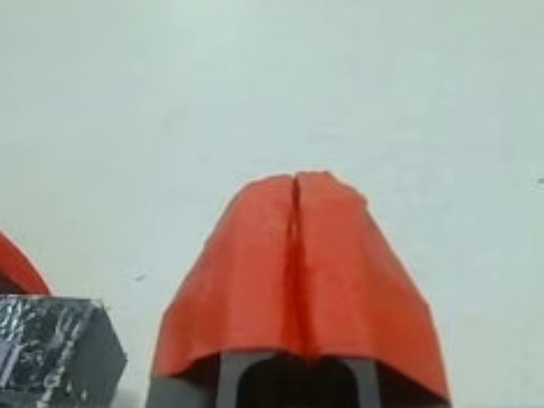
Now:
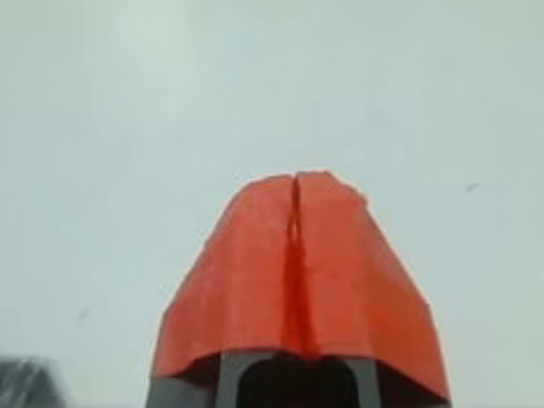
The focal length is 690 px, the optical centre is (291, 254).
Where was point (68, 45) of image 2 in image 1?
[125, 3]
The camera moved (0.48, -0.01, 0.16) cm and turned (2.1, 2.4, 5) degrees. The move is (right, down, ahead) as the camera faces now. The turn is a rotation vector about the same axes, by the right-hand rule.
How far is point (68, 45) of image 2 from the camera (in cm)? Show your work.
In image 1: (125, 3)
Lens distortion: small
Corrected for the turn = (125, 3) rotated by (-2.1, -2.4, -5) degrees = (76, 45)
Parallax in x = 76 − 68 = 8 px, too small to triangulate
Depth ≈ 40.6 cm
